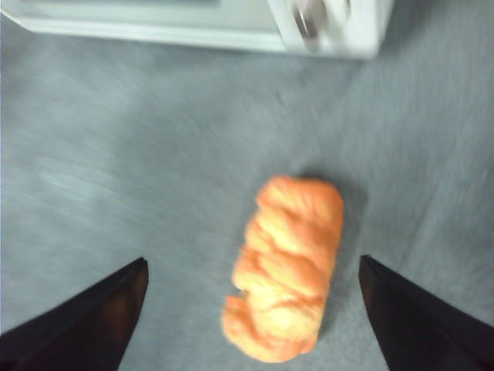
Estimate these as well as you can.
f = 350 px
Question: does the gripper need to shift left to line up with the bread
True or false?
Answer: false

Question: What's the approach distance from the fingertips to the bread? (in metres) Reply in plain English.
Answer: Something like 0.063 m.

